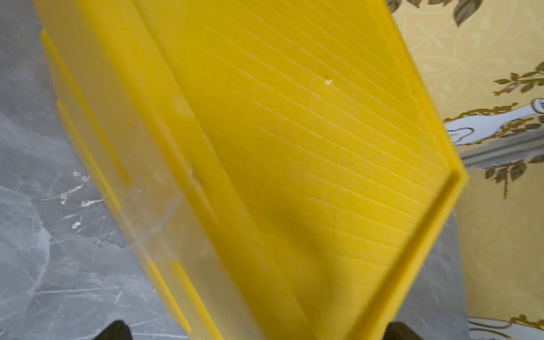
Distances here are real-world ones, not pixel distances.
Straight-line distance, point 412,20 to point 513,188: 506 mm.
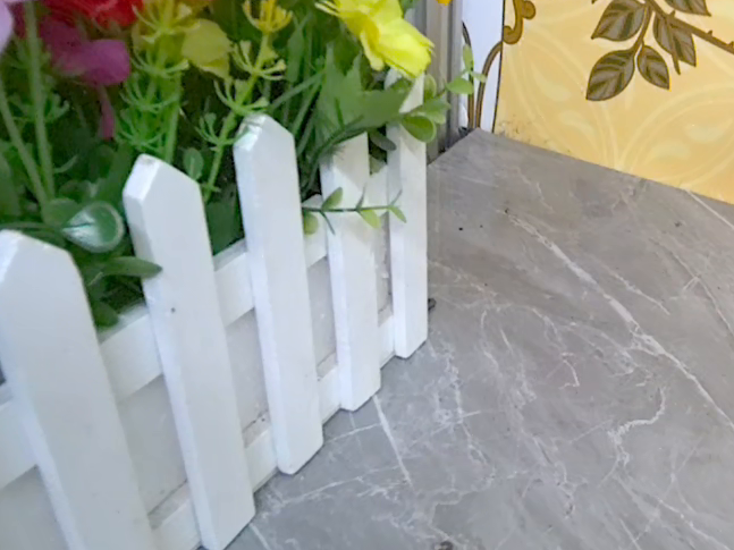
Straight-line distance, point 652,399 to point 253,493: 161 mm.
